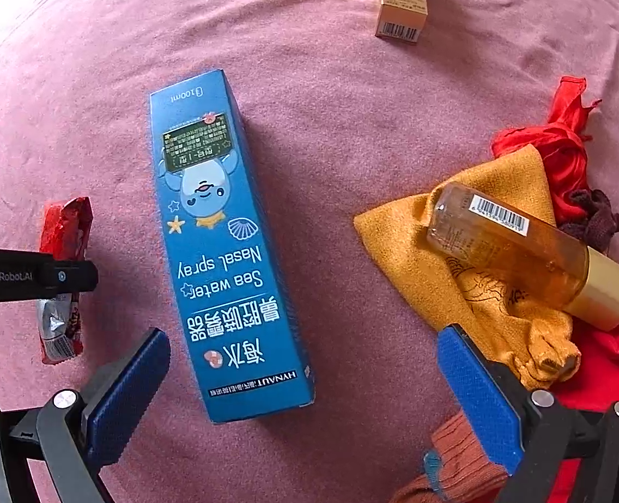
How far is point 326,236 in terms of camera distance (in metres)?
0.186

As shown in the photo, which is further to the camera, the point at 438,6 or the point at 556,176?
the point at 438,6

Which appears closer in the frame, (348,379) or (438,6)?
(348,379)

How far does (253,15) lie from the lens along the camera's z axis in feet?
0.747

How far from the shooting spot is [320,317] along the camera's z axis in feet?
0.580

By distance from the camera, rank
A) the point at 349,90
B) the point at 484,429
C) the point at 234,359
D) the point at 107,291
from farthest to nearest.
the point at 349,90 → the point at 107,291 → the point at 234,359 → the point at 484,429

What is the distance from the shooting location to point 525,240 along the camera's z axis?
5.28 inches

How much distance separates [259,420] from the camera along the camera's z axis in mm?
166

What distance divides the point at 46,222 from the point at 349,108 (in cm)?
20.8

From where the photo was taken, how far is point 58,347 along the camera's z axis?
146 millimetres

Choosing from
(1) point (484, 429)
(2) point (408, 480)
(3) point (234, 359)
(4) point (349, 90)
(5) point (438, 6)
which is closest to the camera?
(1) point (484, 429)

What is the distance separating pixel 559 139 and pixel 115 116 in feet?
1.010

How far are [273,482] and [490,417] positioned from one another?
0.137 m

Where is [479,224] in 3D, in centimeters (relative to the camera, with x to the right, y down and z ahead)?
(8.0, -1.2, 14.3)

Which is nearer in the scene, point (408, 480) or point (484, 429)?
point (484, 429)

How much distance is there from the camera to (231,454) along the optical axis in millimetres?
161

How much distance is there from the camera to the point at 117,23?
0.758 feet

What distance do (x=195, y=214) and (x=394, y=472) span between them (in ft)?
0.576

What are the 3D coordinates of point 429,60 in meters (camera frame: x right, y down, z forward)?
(0.094, -0.147, 0.219)

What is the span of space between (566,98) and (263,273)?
268mm

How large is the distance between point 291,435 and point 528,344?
5.25 inches

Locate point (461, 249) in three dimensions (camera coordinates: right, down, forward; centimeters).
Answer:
(7.5, 0.0, 15.4)

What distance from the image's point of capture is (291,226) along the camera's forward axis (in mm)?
188
